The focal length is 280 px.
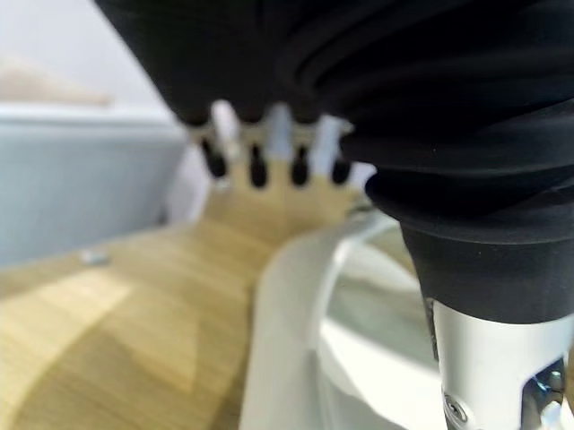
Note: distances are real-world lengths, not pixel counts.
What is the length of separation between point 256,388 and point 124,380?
72 mm

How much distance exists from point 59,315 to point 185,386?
0.086m

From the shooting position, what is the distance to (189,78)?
0.083m

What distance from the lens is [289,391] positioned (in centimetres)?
13.3

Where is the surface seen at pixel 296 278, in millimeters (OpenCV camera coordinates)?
(2, 28, 169)

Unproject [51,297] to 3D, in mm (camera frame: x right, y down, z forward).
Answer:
(-147, 41, 171)

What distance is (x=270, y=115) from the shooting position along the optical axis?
11.1 cm

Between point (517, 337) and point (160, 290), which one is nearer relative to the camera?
point (517, 337)

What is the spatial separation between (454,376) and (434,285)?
35 mm

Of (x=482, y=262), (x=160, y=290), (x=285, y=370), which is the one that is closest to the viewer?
(x=482, y=262)

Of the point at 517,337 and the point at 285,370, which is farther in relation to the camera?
the point at 285,370

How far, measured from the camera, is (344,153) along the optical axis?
0.073 m

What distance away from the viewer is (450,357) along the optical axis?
9.1 centimetres

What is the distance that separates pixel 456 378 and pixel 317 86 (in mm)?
100

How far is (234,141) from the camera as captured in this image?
154 millimetres

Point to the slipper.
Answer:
[341,341]

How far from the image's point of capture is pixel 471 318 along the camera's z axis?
80 millimetres

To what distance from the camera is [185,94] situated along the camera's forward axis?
3.54 inches

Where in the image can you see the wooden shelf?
(108,323)
